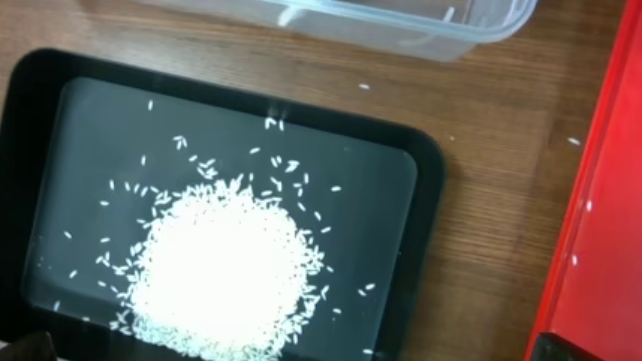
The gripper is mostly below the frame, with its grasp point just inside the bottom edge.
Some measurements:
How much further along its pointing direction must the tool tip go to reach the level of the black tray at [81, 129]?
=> Approximately 24.5 cm.
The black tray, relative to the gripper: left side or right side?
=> Easy: left.
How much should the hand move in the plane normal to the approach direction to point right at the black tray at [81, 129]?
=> Move the gripper 14.8 cm left and 4.0 cm down.
